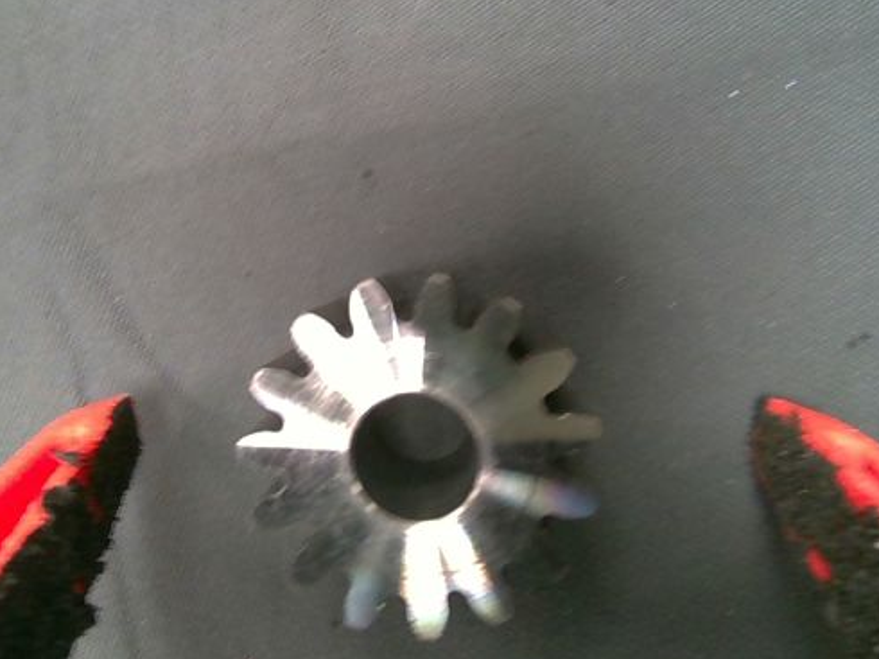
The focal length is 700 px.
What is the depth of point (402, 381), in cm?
8.2
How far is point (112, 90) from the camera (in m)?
0.112
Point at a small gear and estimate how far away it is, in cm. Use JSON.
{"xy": [413, 419], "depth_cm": 10.6}
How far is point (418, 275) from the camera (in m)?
0.108
